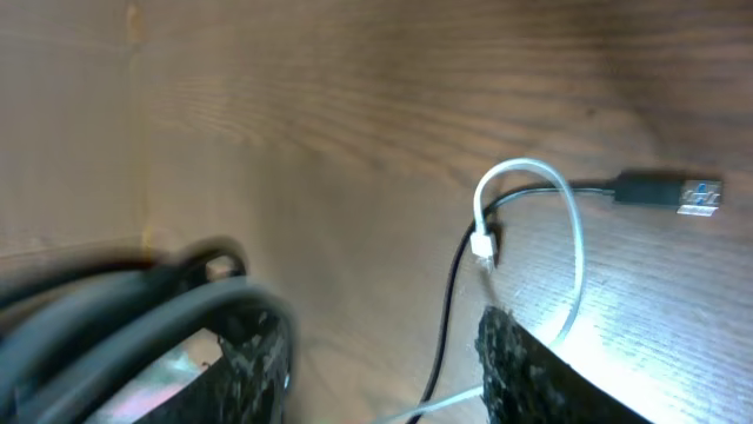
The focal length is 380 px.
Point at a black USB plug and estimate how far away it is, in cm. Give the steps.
Pixel: (644, 187)
Edge pixels: (663, 206), (669, 172)
Size in pixels = sqrt((669 - 663)**2 + (206 - 172)**2) = 35 px
Actual size ~ 1.6 cm
Distance = focal length * actual size / size in pixels = 380 * 1.6 / 35 = 17.4 cm
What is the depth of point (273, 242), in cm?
45.2
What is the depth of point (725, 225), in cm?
16.6
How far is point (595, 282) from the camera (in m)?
0.21
